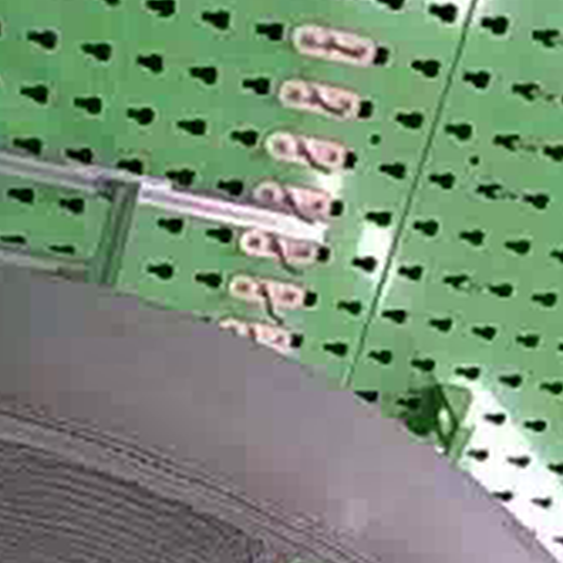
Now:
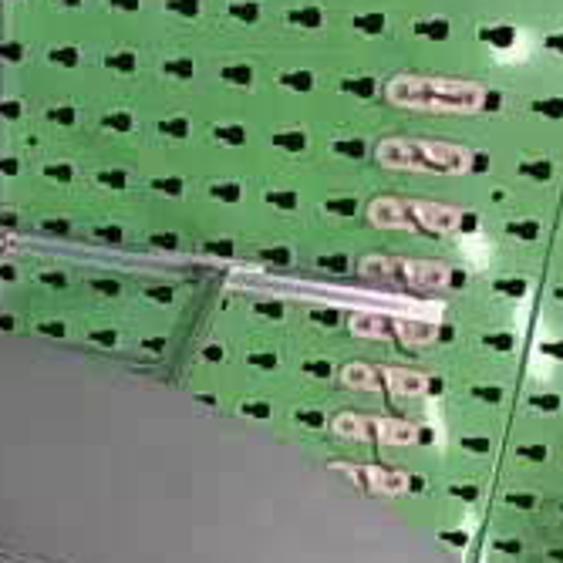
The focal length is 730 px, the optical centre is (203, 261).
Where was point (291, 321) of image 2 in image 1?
[189, 236]
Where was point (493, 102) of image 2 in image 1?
[382, 57]
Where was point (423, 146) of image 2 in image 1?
[320, 90]
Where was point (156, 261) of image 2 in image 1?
[72, 174]
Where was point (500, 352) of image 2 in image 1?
[365, 272]
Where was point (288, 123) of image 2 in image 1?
[204, 57]
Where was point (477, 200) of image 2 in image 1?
[358, 141]
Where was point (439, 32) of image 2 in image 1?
out of view
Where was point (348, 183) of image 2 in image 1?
[252, 117]
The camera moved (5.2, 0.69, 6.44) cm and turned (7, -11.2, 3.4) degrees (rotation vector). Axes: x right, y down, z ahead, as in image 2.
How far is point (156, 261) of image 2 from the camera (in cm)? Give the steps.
Same point in image 1: (72, 174)
Lens distortion: small
Without the rotation = (72, 174) rotated by (-7, 11.2, -3.4) degrees = (214, 268)
Shift in x = 214 - 156 = 58 px
Pixels from centre = 214 - 203 = 11 px
Depth = (focal length * move right - pixels from centre * move ahead) / shift = (730 * 5.2 - 11 * 6.44) / 58 = (3796 - 70.84) / 58 = 3725.16 / 58 = 64.2 cm
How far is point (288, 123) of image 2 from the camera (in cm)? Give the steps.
Same point in image 1: (204, 57)
Lens distortion: small
Without the rotation = (204, 57) rotated by (-7, 11.2, -3.4) degrees = (337, 144)
Shift in x = 337 - 288 = 49 px
Pixels from centre = 337 - 203 = 134 px
Depth = (focal length * move right - pixels from centre * move ahead) / shift = (730 * 5.2 - 134 * 6.44) / 49 = (3796 - 862.96) / 49 = 2933.04 / 49 = 59.9 cm
